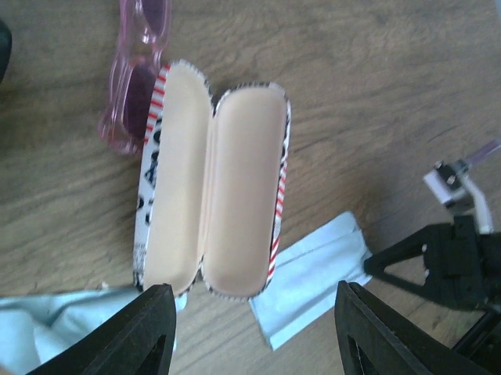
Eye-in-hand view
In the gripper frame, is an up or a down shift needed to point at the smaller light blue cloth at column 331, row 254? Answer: down
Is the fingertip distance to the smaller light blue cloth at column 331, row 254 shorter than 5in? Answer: nope
